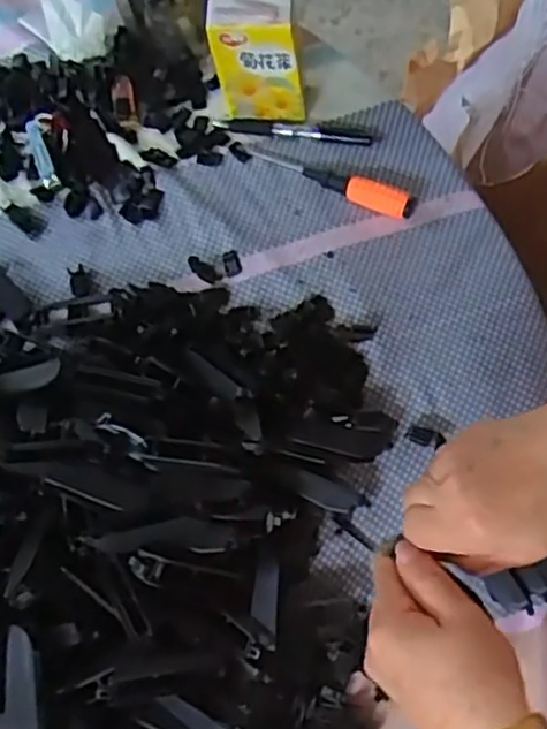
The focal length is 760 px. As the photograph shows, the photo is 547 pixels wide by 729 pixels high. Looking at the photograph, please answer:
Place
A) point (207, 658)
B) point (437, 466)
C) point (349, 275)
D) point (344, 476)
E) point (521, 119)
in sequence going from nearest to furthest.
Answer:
point (437, 466)
point (207, 658)
point (344, 476)
point (349, 275)
point (521, 119)

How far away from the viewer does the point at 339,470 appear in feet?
1.780

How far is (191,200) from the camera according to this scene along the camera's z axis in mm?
650

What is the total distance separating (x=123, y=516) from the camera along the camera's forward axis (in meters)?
0.485

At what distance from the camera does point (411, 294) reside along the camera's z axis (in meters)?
0.590

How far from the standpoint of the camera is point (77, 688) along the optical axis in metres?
0.462

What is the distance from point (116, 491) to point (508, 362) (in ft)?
0.974

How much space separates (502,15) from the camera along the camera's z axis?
109.6 cm

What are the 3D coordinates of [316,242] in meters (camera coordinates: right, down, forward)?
(0.037, -0.099, 0.618)

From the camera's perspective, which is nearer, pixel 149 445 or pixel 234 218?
pixel 149 445

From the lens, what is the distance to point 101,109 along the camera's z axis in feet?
2.258

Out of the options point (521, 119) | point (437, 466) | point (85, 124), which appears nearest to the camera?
point (437, 466)

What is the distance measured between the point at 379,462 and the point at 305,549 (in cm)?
8.3

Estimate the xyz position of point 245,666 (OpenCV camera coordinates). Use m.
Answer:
(-0.015, 0.185, 0.466)

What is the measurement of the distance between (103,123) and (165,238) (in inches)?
5.14

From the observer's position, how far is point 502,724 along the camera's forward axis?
0.314 m

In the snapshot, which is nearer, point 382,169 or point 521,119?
point 382,169

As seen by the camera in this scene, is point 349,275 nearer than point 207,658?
No

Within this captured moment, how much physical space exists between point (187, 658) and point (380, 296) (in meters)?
0.296

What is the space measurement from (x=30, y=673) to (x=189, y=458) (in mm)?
154

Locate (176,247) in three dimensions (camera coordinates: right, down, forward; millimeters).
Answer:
(-77, -96, 636)

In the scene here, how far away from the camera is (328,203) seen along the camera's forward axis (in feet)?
2.067

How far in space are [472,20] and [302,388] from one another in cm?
134.1
